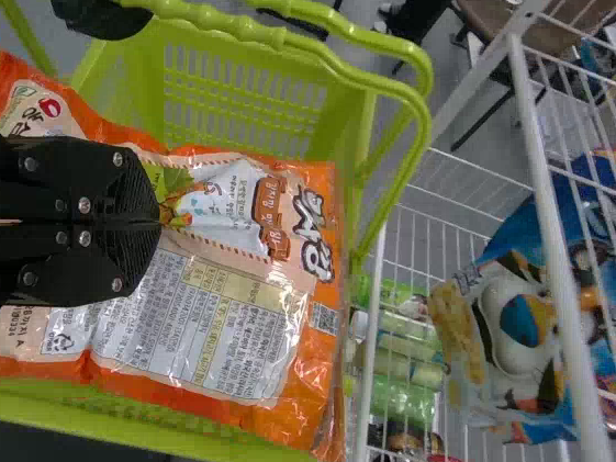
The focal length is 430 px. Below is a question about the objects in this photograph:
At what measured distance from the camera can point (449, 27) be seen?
93.34 inches

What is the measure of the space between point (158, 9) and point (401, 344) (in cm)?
65.8

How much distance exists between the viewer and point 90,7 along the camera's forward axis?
0.198 meters

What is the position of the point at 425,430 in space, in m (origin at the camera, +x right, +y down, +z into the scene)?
(0.189, 0.323, 0.704)

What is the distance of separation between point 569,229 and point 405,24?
6.327ft

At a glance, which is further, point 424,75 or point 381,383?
point 381,383

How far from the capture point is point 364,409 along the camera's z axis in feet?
1.480

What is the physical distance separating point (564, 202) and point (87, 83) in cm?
44.5

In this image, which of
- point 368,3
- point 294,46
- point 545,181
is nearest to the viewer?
point 294,46

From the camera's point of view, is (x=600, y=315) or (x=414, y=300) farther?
(x=414, y=300)

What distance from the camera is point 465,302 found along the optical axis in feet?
1.644

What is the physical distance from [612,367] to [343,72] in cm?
35.2

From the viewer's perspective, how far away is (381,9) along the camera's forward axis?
2.164 m

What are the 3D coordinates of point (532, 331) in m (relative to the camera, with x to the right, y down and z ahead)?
(0.221, 0.100, 0.429)

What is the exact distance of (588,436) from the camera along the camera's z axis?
0.207 metres

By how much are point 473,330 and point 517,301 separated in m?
0.059

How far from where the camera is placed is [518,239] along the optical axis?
0.481 metres

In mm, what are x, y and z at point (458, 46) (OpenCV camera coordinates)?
(811, -999, 2301)

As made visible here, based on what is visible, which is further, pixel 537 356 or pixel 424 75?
pixel 537 356

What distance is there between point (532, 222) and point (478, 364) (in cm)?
16.6

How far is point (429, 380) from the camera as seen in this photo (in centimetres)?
73.8

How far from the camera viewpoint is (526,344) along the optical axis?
16.90 inches

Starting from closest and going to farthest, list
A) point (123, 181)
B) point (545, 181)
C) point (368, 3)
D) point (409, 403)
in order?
1. point (123, 181)
2. point (545, 181)
3. point (409, 403)
4. point (368, 3)
